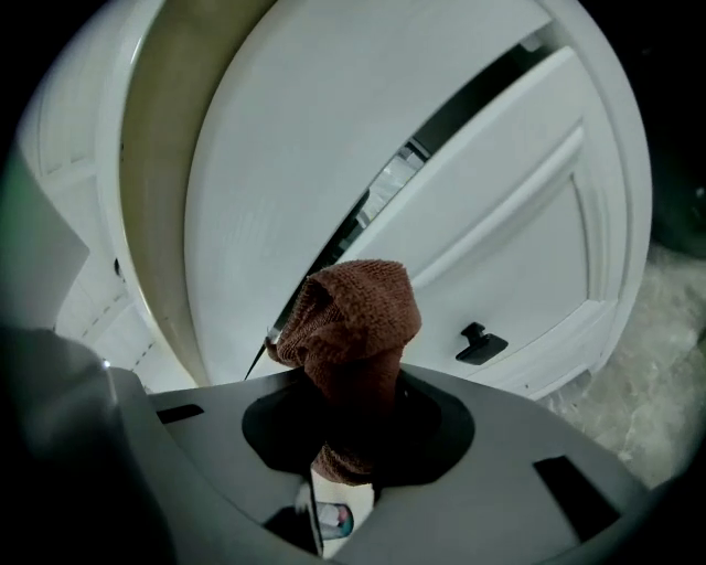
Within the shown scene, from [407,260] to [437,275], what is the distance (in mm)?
17

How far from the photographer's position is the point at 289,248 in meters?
0.074

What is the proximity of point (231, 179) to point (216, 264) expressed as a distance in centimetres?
5.3

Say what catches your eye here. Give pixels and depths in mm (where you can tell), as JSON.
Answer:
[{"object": "white cabinet", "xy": [365, 120]}, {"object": "cloth", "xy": [353, 326]}, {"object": "small black handle", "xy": [480, 343], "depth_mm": 93}]

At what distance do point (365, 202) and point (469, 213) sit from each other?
0.141 feet

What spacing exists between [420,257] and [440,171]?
0.036 metres

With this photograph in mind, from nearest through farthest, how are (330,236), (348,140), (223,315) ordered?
1. (348,140)
2. (330,236)
3. (223,315)

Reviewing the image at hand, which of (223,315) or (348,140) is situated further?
(223,315)

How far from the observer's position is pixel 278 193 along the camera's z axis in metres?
0.060

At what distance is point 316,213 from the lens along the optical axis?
65mm

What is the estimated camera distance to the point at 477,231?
6.2cm

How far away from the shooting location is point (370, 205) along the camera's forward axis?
0.210 feet

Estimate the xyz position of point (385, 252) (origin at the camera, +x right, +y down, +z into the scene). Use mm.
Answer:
(12, -12, 72)

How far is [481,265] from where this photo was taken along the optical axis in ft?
0.234

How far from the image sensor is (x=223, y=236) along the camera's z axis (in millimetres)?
73

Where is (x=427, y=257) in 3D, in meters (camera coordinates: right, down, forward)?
(0.031, -0.010, 0.071)

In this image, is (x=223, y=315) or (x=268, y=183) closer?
(x=268, y=183)

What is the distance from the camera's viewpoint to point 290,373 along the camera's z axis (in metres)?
0.076
